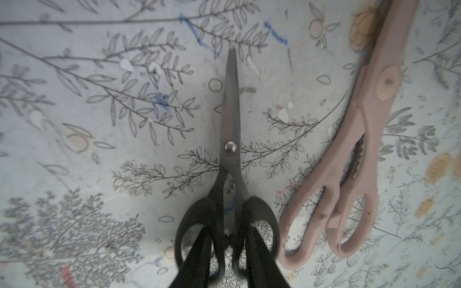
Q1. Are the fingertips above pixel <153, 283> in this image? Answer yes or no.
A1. Yes.

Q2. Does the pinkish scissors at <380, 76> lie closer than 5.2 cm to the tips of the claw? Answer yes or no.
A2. No.

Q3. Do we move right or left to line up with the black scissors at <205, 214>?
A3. Left.

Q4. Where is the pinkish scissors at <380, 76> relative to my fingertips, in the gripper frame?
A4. Right 7.9 cm, up 8.0 cm, forward 2.8 cm.

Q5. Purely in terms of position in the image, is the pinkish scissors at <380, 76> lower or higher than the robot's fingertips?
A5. Higher.

